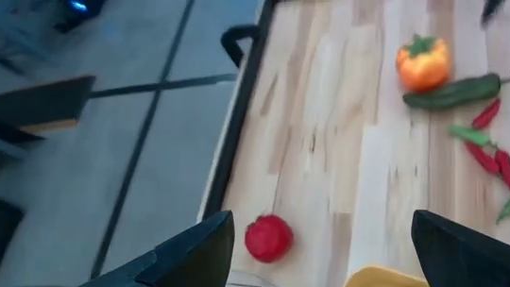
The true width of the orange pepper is 0.07 meters.
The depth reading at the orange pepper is 0.43 meters.
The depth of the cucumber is 0.43 meters.
